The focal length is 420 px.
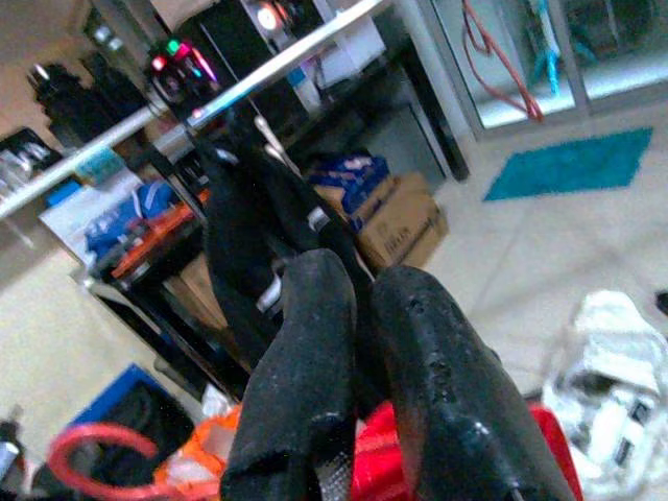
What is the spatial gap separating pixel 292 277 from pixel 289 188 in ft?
1.892

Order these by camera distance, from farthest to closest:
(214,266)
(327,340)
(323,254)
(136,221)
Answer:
(136,221) > (214,266) > (323,254) > (327,340)

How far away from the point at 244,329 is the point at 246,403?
0.556 meters

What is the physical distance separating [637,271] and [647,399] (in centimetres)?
40.6

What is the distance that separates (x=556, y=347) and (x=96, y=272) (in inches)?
46.37

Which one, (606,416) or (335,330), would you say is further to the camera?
(606,416)

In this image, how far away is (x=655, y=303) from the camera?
963 millimetres

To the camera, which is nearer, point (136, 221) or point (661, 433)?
point (661, 433)

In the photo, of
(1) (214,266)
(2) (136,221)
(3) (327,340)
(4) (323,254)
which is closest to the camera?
(3) (327,340)

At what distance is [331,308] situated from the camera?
0.249 ft

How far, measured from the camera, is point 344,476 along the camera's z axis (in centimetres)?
6.5

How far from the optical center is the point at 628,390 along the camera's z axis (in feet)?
2.543

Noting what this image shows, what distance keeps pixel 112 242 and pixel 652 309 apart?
1415 millimetres

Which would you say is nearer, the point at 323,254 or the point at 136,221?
the point at 323,254

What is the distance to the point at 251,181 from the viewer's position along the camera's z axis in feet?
2.038

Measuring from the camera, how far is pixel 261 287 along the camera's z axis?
0.605 meters

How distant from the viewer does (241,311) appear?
1.957 feet

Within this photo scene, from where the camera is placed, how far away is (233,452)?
0.061 m

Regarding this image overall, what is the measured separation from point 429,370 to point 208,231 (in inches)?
21.81

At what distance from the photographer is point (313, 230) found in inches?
26.48

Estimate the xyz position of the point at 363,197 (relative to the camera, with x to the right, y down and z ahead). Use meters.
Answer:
(0.105, -0.166, 1.413)

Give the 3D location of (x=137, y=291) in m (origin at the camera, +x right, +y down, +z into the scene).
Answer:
(-0.499, 0.114, 1.079)

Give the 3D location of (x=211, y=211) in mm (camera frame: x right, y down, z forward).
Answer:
(-167, -50, 584)
